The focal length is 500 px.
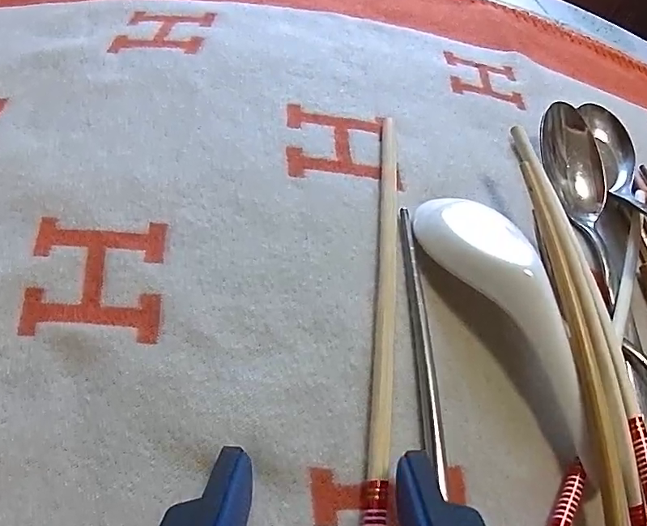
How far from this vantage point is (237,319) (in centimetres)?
14.8

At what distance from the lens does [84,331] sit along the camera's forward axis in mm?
135

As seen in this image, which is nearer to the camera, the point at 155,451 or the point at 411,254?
the point at 155,451

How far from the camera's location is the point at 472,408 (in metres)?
0.146

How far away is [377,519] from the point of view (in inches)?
4.68

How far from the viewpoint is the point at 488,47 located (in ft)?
0.950

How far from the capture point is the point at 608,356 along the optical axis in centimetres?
14.6

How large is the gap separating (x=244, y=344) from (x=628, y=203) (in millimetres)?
188

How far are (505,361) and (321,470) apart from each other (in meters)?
0.074

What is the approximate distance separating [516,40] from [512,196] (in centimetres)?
17.4

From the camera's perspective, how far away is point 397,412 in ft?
0.462

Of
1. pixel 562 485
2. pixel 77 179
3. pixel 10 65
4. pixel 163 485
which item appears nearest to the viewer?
pixel 163 485

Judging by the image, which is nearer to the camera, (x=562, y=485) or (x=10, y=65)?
(x=562, y=485)

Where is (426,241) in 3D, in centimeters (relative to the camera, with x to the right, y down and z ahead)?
(3.6, -0.8, 17.1)

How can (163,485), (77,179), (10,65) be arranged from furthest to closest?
1. (10,65)
2. (77,179)
3. (163,485)

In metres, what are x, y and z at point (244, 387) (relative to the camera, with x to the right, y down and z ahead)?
(-0.022, 0.035, 0.136)

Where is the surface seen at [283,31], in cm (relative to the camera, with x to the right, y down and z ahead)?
(-2.1, -12.6, 24.8)

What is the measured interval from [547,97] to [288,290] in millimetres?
216

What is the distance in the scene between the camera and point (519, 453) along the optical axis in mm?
140

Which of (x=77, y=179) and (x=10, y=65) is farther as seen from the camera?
(x=10, y=65)

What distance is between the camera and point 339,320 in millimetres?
155

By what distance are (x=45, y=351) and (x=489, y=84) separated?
253mm

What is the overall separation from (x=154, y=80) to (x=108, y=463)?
0.537ft
